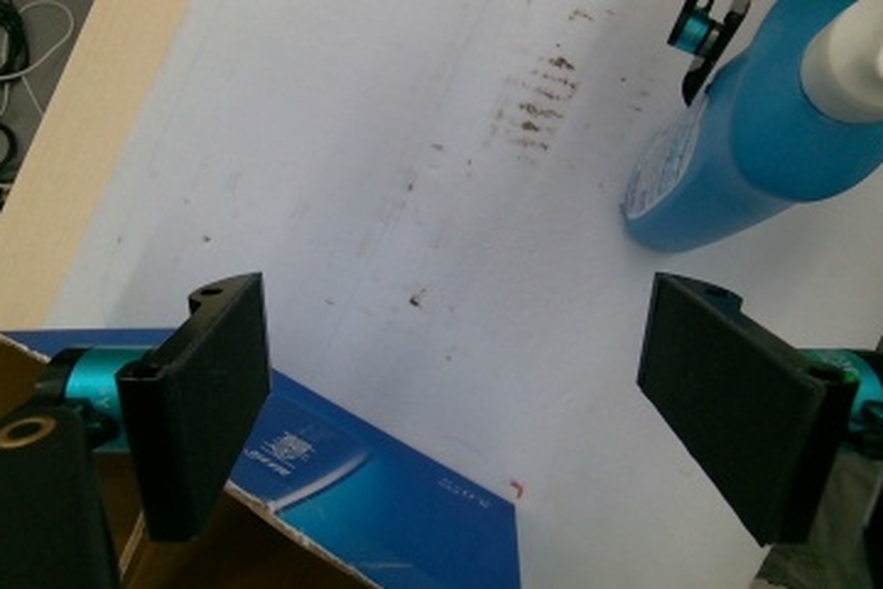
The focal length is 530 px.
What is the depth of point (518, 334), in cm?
34.1
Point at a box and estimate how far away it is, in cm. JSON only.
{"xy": [347, 514], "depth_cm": 21.9}
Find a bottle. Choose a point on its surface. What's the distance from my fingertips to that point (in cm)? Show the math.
Where the fingertips would meet: pixel (458, 324), depth ≈ 11.2 cm
Bottle: pixel (798, 121), depth ≈ 16.4 cm
Forward = object depth − fingertip depth = 16.4 − 11.2 = 5.2 cm
Right of the fingertips ≈ 11.1 cm
Down from the fingertips ≈ -6.0 cm
Distance = √(forward² + right² + down²) = √(5.2² + 11.1² + (-6.0)²) = 13.6 cm
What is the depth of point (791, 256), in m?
0.319
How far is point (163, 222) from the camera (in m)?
0.382
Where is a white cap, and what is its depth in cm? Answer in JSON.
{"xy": [867, 60], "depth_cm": 13.6}
